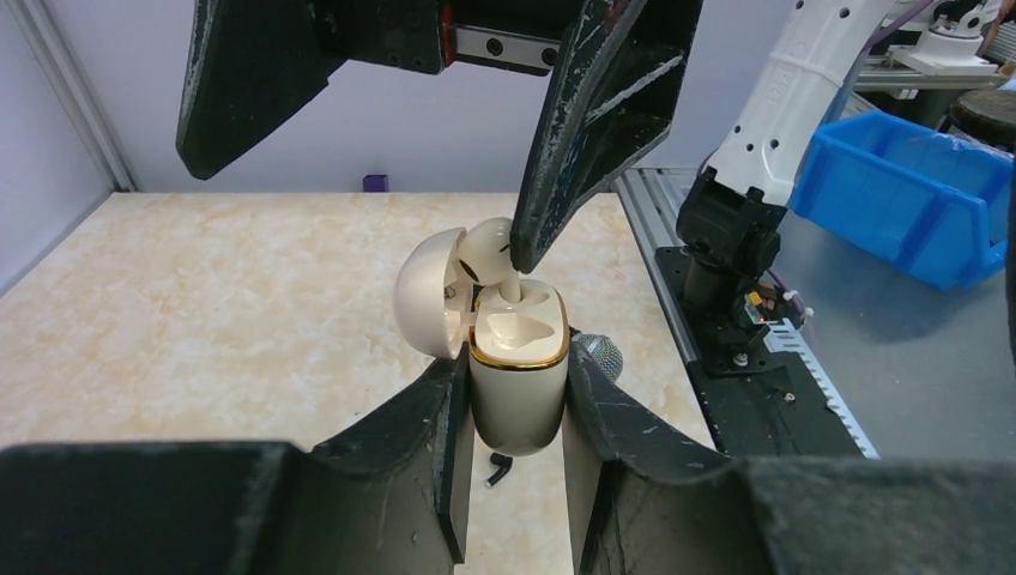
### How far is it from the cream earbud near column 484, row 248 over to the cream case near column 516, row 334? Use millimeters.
21mm

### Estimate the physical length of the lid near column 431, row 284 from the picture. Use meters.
0.027m

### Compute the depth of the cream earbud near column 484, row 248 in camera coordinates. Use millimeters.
119mm

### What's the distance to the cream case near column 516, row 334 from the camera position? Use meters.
0.113m

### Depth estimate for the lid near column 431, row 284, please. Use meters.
0.106m

